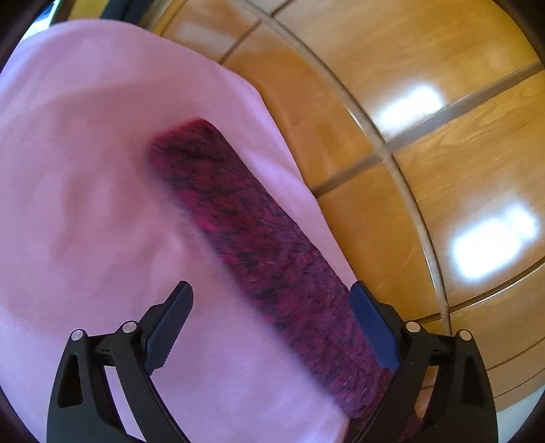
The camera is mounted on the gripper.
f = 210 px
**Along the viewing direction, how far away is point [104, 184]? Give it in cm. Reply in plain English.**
The camera is separated from point [104, 184] by 10.9 cm.

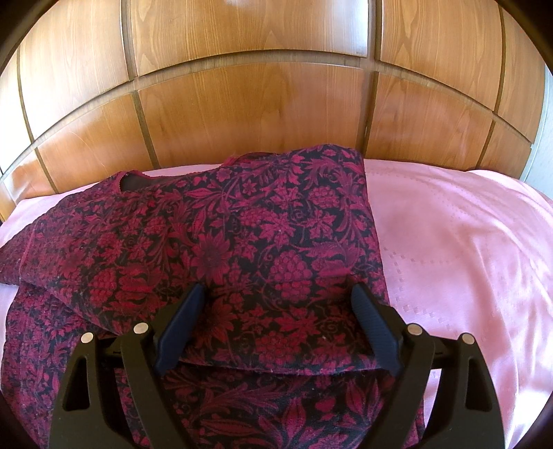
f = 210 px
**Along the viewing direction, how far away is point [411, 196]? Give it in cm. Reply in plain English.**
The camera is separated from point [411, 196] by 22.3 cm.

